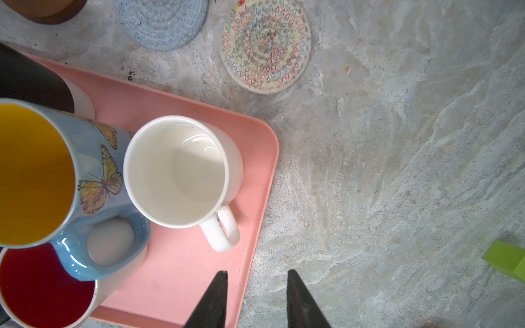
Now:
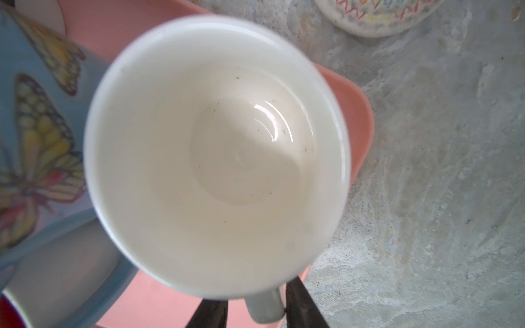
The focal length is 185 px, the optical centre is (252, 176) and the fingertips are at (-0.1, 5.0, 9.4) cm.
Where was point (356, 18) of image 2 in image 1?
[258, 86]
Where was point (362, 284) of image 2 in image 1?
[301, 246]
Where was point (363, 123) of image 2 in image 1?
[272, 140]
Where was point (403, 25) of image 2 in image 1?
[283, 86]
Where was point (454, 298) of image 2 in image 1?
[366, 247]
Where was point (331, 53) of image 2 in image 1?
[250, 104]
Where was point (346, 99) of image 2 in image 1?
[261, 129]
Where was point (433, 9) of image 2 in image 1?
[297, 76]
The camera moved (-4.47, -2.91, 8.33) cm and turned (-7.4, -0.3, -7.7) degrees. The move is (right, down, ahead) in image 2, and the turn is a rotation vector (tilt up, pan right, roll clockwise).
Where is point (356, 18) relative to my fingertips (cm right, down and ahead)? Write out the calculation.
In image 1: (258, 86)
Lens distortion: small
With the camera's turn undone = (258, 86) rotated by (7.4, 0.3, 7.7) degrees = (274, 56)
Disparity in x = 274 - 356 = -82 px
Pixels from centre = 274 - 252 = 22 px
Depth = (focal length * move right - pixels from centre * move ahead) / disparity = (185 * (-4.47) - 22 * 8.33) / (-82) = (-826.95 - 183.26) / (-82) = -1010.21 / (-82) = 12.3 cm
Right of the camera ~ 6.9 cm
Down from the camera ~ -9.8 cm
From the fingertips = (right, down, depth) - fingertips = (6.9, -9.8, 12.3) - (-0.1, 5.0, 9.4) = (7.0, -14.8, 2.9) cm
Between the fingers? no
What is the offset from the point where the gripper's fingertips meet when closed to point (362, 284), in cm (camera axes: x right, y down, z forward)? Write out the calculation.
In image 1: (301, 246)
Lens distortion: small
With the camera's turn undone = (301, 246) rotated by (7.4, 0.3, 7.7) degrees = (292, 226)
Disparity in x = 292 - 362 = -70 px
Pixels from centre = 292 - 252 = 40 px
Depth = (focal length * move right - pixels from centre * move ahead) / disparity = (185 * (-4.47) - 40 * 8.33) / (-70) = (-826.95 - 333.2) / (-70) = -1160.15 / (-70) = 16.6 cm
Right of the camera ~ 9.9 cm
Down from the camera ~ 9.0 cm
From the fingertips = (right, down, depth) - fingertips = (9.9, 9.0, 16.6) - (-0.1, 5.0, 9.4) = (10.0, 4.0, 7.2) cm
Between the fingers? no
